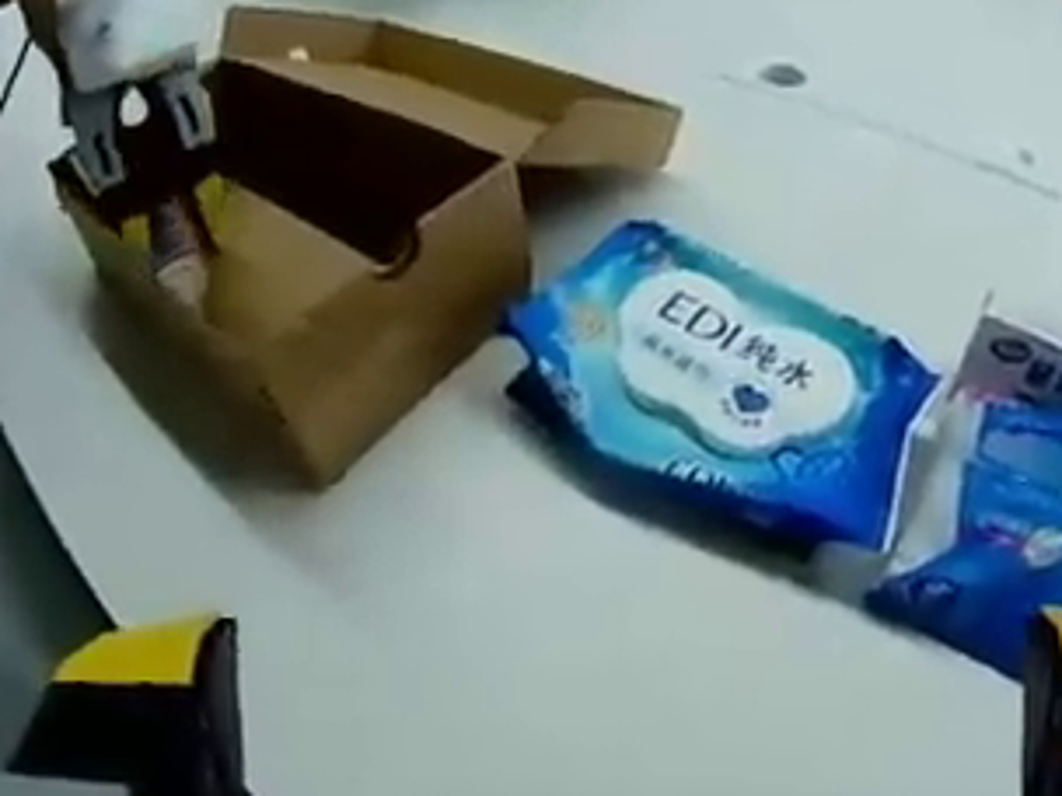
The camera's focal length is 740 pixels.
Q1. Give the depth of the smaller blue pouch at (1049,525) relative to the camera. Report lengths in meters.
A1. 0.227 m

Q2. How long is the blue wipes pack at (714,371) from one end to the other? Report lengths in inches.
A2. 6.9 in

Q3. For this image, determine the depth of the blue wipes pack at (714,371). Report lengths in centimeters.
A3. 31.1 cm

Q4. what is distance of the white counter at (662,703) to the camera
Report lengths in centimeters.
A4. 24.0 cm

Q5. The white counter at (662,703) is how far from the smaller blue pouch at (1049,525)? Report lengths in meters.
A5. 0.156 m

